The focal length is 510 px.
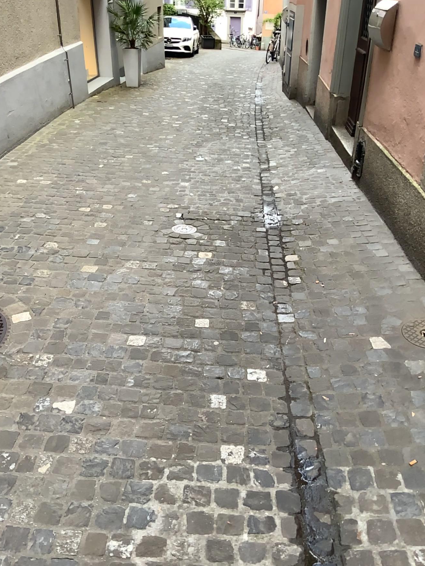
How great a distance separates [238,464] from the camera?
1.95m

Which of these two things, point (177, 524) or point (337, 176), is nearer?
point (177, 524)

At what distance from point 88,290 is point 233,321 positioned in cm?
89

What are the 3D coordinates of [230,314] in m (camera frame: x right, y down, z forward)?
(0.10, 0.18, 2.87)

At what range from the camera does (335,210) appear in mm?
4204

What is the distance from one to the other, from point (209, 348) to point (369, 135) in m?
2.69

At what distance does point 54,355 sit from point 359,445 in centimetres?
145

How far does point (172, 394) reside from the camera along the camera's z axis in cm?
228

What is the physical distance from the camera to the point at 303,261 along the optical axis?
343cm

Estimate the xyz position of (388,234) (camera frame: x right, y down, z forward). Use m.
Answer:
(1.27, -0.35, 3.72)

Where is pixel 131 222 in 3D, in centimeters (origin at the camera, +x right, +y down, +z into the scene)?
(-62, -46, 394)

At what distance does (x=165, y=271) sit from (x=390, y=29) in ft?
8.00

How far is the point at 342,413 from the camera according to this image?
7.17 ft

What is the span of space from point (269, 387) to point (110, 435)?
747 millimetres

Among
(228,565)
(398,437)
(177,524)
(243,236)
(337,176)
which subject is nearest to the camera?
(228,565)

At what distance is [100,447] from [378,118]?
3324 millimetres

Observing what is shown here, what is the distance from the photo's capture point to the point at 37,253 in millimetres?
3413

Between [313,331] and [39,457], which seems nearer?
[39,457]

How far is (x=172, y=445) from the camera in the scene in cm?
202

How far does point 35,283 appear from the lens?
3.08 m

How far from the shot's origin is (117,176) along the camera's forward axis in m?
4.87

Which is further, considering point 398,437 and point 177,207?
point 177,207

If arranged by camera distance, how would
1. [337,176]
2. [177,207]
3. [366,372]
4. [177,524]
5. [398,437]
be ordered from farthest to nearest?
[337,176] > [177,207] > [366,372] > [398,437] > [177,524]
